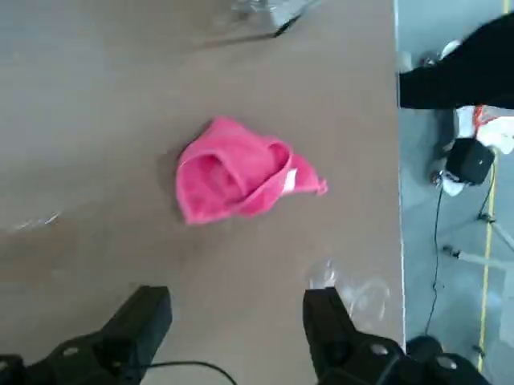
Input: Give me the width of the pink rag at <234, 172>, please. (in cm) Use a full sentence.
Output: The pink rag at <234, 172> is approximately 13.6 centimetres in width.
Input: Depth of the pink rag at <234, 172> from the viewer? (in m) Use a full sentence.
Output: The pink rag at <234, 172> lies at roughly 0.330 metres from the camera.
